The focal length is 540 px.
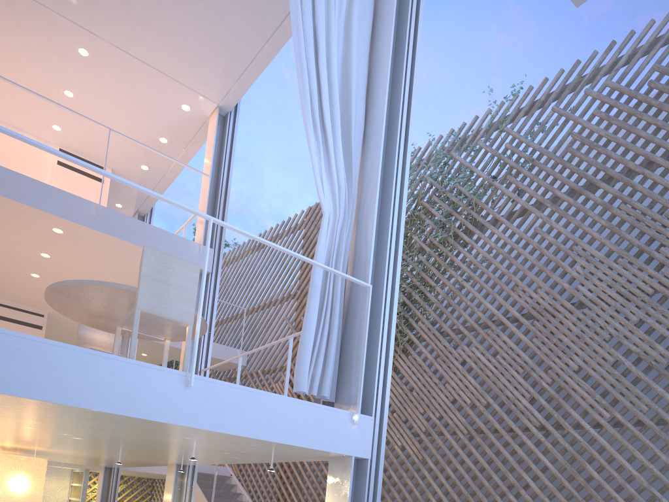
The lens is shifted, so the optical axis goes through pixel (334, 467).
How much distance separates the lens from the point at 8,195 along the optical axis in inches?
117

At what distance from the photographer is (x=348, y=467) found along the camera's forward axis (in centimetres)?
204

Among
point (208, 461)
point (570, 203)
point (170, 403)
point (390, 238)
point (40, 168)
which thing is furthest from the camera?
point (40, 168)

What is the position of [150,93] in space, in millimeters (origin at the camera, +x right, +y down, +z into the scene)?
(-1259, -2554, 3679)

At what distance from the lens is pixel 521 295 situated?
3612 millimetres

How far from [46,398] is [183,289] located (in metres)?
0.61

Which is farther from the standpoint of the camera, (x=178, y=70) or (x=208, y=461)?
(x=178, y=70)

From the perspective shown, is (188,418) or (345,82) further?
(345,82)

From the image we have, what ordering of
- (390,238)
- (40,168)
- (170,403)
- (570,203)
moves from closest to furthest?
(170,403), (390,238), (570,203), (40,168)

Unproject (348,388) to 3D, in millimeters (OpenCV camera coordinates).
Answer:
(55, -307, 2102)

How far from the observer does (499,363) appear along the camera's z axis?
369 cm

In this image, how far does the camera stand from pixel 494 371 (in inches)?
145

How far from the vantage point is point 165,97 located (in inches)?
146

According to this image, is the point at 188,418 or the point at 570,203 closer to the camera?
the point at 188,418

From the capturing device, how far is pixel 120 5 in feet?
9.95

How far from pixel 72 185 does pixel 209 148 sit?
1.41 metres

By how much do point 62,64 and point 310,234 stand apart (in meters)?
2.60

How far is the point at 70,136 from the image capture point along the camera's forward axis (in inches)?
166

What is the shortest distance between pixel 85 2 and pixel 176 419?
118 inches

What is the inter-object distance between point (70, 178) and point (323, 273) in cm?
348

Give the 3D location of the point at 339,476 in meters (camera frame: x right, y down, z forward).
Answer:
(0.02, 0.03, 2.08)

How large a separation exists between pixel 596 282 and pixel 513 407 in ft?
2.88

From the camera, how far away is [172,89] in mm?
3625
